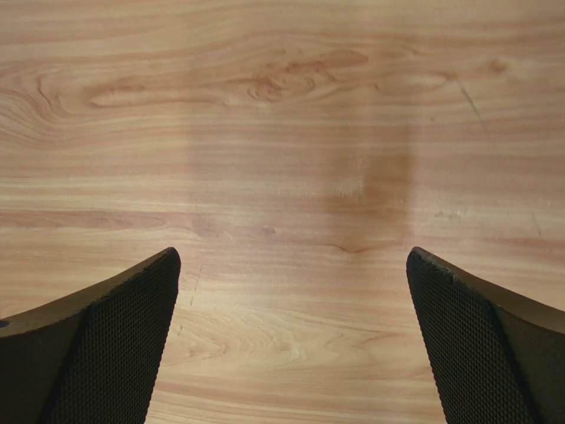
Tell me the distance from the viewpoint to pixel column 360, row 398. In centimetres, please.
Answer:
28.0cm
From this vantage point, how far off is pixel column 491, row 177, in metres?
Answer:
0.238m
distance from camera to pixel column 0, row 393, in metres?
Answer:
0.063m
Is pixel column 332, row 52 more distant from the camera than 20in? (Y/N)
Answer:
N
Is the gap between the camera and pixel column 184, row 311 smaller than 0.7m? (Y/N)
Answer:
Y
